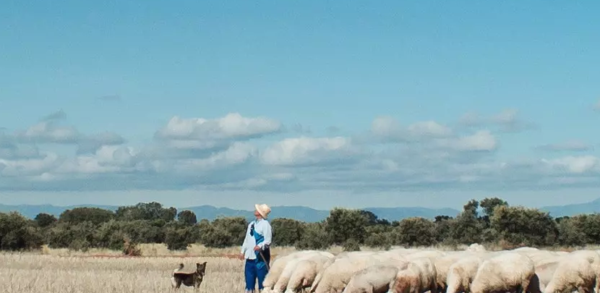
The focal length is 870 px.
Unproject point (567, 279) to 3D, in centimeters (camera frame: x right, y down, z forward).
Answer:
(551, 275, 1867)

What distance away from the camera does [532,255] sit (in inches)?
773

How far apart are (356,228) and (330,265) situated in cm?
4107

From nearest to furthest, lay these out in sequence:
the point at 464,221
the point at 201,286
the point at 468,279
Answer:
the point at 468,279
the point at 201,286
the point at 464,221

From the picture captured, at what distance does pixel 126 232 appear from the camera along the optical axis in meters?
66.2

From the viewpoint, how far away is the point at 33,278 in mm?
25028

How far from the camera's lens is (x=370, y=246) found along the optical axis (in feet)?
189

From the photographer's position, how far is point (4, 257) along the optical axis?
4257cm

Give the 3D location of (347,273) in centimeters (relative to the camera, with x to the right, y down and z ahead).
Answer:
(95, 259, 1792)

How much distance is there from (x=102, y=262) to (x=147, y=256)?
1013 centimetres

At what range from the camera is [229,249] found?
5890 centimetres

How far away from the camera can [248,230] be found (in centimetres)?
1965

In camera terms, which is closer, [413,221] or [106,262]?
[106,262]

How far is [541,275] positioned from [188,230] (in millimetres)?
48534

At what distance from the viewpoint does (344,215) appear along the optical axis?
5916 cm

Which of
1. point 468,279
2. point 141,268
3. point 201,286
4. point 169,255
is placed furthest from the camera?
point 169,255

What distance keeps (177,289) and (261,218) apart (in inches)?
124

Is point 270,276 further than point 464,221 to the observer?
No

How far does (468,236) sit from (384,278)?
43.3 metres

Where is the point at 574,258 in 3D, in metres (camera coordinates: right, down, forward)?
(5.75, 2.36, 19.01)

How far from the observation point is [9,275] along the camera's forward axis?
26256 mm

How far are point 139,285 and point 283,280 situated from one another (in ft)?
17.6

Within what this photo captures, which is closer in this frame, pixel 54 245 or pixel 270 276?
pixel 270 276
